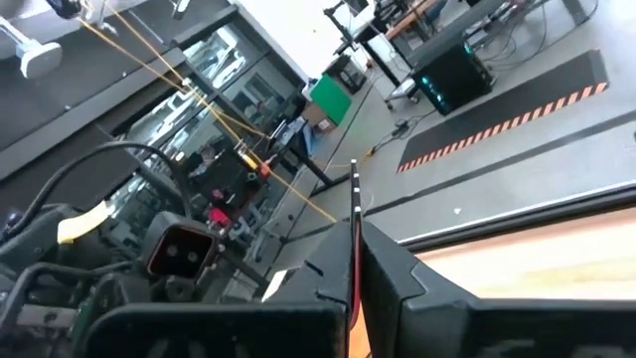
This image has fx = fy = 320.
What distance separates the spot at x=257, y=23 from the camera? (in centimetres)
The depth is 531 centimetres.

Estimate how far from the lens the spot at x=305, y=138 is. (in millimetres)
5282 millimetres.

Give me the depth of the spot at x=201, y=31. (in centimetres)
Estimated at 459 centimetres.

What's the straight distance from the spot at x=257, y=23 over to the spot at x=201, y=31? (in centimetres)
They're about 108 centimetres apart.

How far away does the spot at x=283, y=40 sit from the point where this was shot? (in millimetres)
Depth: 5324 millimetres.

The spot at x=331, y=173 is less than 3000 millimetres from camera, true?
No.

